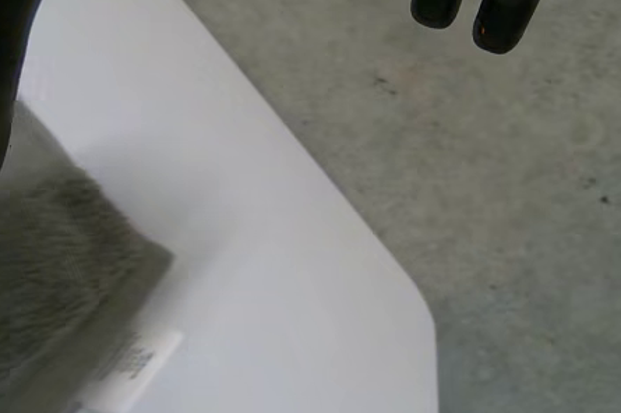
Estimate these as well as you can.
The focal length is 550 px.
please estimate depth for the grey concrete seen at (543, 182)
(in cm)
55.1
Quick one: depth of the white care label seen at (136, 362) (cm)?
25.0
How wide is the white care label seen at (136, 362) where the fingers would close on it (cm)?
2.3
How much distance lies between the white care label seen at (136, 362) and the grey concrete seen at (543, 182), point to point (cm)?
45.6
